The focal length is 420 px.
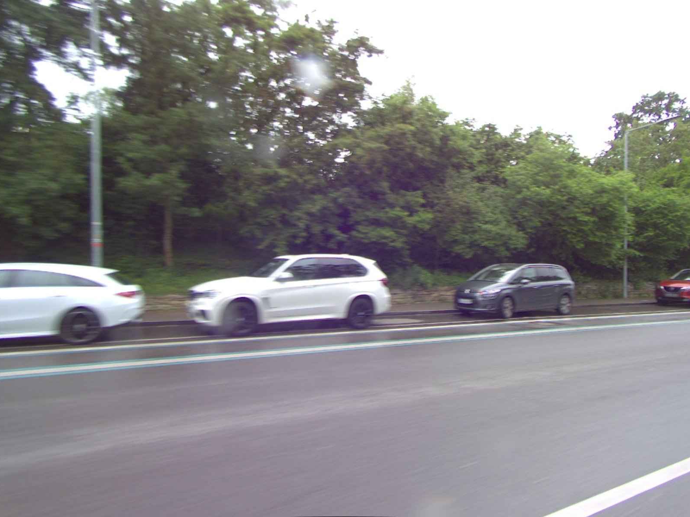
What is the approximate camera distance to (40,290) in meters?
7.52

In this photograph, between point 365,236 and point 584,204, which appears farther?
point 584,204

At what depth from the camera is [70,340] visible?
770cm

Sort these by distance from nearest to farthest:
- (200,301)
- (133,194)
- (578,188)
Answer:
(200,301) < (133,194) < (578,188)

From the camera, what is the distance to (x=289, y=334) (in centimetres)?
933

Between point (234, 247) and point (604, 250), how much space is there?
617 inches

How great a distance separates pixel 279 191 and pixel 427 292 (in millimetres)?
6756

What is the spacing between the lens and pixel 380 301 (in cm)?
1063

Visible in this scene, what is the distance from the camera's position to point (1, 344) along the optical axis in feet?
24.2

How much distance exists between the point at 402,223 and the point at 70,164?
11.5m

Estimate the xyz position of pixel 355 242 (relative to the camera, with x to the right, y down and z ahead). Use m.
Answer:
(0.37, -0.56, 15.56)

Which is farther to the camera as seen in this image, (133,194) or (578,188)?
(578,188)

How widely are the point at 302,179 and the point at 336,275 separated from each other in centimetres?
591

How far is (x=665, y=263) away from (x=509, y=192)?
47.0 ft

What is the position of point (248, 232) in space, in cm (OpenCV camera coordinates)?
(-332, -86, 1453)

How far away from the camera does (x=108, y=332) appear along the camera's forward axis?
8272 mm

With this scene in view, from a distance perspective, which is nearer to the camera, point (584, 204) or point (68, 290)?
point (68, 290)

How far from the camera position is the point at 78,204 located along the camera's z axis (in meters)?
15.2

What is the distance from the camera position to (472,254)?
21.3 meters

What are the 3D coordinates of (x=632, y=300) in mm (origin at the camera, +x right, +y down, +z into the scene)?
(13035, 1830, 19227)

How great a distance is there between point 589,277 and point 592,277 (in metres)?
0.17

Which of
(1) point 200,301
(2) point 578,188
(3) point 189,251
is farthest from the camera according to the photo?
(2) point 578,188

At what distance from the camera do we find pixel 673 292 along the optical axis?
1824cm
